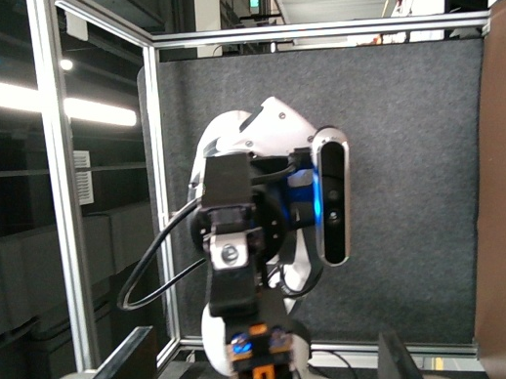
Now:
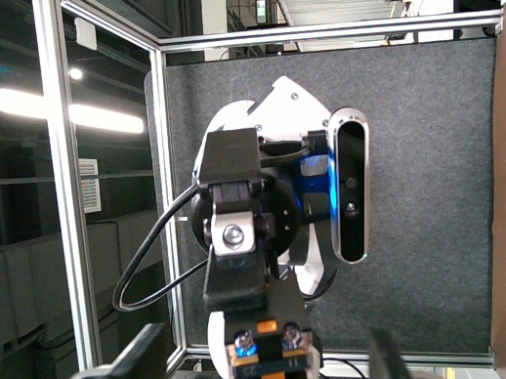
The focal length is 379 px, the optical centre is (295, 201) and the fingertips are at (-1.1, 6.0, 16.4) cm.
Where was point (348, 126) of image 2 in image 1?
[329, 145]
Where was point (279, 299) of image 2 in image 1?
[268, 306]
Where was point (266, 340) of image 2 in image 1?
[257, 340]
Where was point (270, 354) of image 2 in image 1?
[260, 350]
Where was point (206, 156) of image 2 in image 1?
[205, 183]
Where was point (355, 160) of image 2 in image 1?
[335, 177]
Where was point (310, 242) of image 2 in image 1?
[297, 244]
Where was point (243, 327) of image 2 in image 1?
[239, 330]
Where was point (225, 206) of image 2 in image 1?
[222, 227]
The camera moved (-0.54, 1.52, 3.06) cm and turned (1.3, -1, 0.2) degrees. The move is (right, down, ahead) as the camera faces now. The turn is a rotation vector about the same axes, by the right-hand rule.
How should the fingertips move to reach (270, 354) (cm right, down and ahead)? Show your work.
Same point in image 1: (260, 350)
Lens distortion: small
Without the rotation = (260, 350) rotated by (-1.3, 1, -0.2) degrees = (267, 360)
Parallax in y = 360 − 354 = 6 px, too small to triangulate
Depth by eye ≈ 15.9 cm
Right of the camera = (x − centre x) × depth ÷ focal length = (270 − 295) × 15.9 ÷ 379 = -1.0 cm
Down from the camera = (y − centre y) × depth ÷ focal length = (354 − 201) × 15.9 ÷ 379 = 6.4 cm
Offset = (right, down, depth) − fingertips = (-1.0, 6.4, 15.9) − (-1.1, 6.0, 16.4) = (0.1, 0.4, -0.5) cm
Would closing now pinch that exact spot? yes
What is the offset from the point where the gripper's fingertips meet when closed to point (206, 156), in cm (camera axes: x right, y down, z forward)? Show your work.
Same point in image 1: (205, 183)
Lens distortion: small
Without the rotation = (205, 183) rotated by (-1.3, 1, -0.2) degrees = (212, 192)
Parallax in y = 192 − 156 = 36 px
Pixels from centre = 192 − 201 = -9 px
Depth = (focal length × move down − pixels from centre × move ahead) ÷ parallax = (379 × 1.52 − (-9) × 3.06) ÷ 36 = (576.08 − (-27.54)) ÷ 36 = 603.62 ÷ 36 = 16.8 cm
Right of the camera = (x − centre x) × depth ÷ focal length = (206 − 295) × 16.8 ÷ 379 = -3.9 cm
Down from the camera = (y − centre y) × depth ÷ focal length = (156 − 201) × 16.8 ÷ 379 = -2.0 cm
Offset = (right, down, depth) − fingertips = (-3.9, -2.0, 16.8) − (-1.1, 6.0, 16.4) = (-2.8, -8.0, 0.4) cm
Would closing now pinch that exact spot? no
